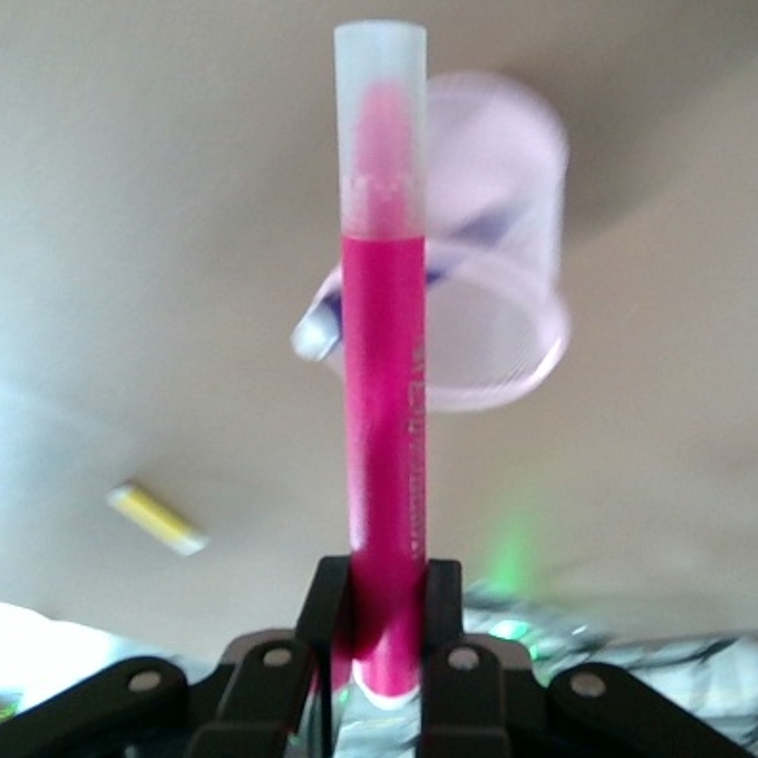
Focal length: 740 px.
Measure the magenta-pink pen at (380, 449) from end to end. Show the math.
Physical size ~ 12.6 cm
Endpoints: (380, 22), (380, 705)
Size in the image = 705 - 22 = 683 px
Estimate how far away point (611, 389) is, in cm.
43.8
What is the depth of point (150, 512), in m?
0.657
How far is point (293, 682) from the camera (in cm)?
11.2
